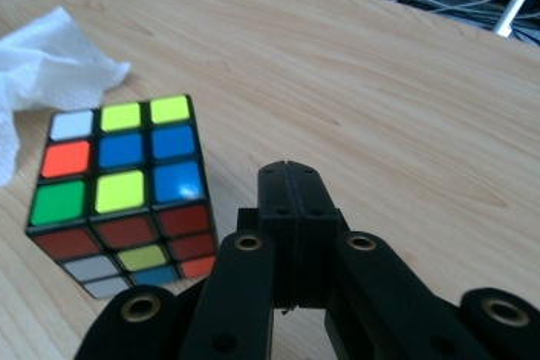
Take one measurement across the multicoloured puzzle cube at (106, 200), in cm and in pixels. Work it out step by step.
Actual size: about 5.3 cm
Edges: (31, 214), (205, 183)
Size in pixels = sqrt((205 - 31)^2 + (214 - 183)^2) = 177 px
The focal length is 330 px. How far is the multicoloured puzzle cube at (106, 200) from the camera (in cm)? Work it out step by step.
Depth = focal length * actual size / size in pixels = 330 * 5.3 / 177 = 9.9 cm
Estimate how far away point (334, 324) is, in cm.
7.5
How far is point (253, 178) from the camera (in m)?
0.182
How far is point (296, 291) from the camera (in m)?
0.083
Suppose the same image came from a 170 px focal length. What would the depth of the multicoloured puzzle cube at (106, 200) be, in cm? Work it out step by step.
Depth = focal length * actual size / size in pixels = 170 * 5.3 / 177 = 5.1 cm
